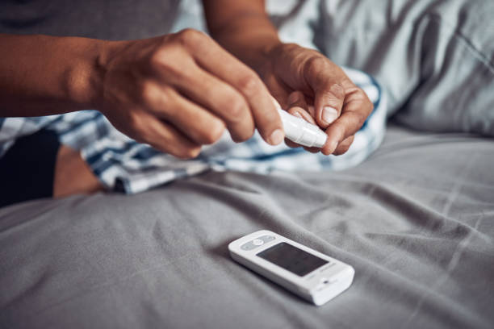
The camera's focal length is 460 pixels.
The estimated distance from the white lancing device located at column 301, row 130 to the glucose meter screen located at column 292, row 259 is 0.10m.
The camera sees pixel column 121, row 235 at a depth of 0.37m.
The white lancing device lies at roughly 0.35m from the camera.
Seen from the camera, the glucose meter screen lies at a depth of 0.32m.
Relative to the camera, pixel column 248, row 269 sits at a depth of 0.33m.
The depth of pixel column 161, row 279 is 0.32m.
